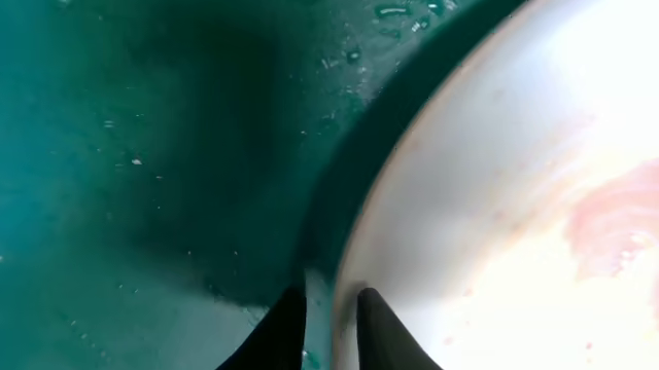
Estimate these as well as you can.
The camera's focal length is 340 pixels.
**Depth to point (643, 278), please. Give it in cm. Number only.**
10.9

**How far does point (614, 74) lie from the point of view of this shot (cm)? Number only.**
8.6

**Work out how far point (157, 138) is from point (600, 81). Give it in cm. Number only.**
11.3

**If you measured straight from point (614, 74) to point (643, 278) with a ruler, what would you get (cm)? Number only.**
7.0

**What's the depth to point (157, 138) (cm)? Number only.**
7.9

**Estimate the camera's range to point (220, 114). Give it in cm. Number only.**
7.9

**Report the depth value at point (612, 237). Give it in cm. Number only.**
10.2

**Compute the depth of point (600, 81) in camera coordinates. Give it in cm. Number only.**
8.6

